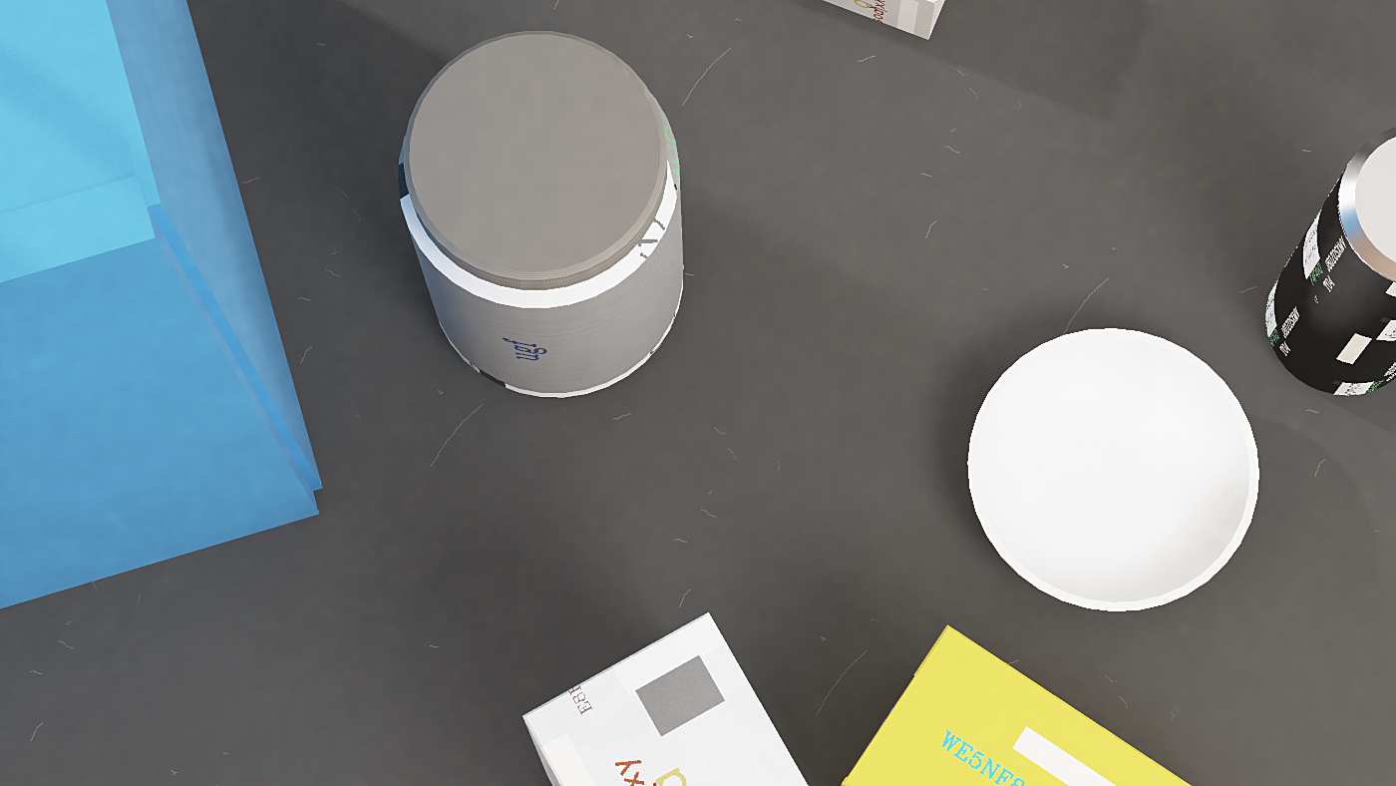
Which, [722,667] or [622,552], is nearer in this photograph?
[722,667]

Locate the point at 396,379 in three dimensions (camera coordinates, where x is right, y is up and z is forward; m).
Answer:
(-0.104, 0.005, 1.028)

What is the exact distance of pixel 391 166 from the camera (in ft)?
3.44

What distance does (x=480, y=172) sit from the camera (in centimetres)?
90.6

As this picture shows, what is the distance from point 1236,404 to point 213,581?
351mm

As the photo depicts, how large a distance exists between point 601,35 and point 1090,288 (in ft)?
0.64

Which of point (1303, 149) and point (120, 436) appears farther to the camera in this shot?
point (1303, 149)

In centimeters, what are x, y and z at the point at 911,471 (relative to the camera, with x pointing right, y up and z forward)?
(7.3, -2.7, 101.8)

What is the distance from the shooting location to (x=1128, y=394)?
101.9 centimetres

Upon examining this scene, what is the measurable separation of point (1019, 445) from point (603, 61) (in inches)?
8.19

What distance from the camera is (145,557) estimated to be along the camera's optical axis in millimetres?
1001

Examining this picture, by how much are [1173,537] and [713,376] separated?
166 mm

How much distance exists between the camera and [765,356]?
1029 mm

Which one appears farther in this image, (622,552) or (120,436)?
(622,552)

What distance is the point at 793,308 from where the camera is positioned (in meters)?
1.03

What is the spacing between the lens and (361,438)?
40.26 inches

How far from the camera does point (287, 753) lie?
0.99 metres
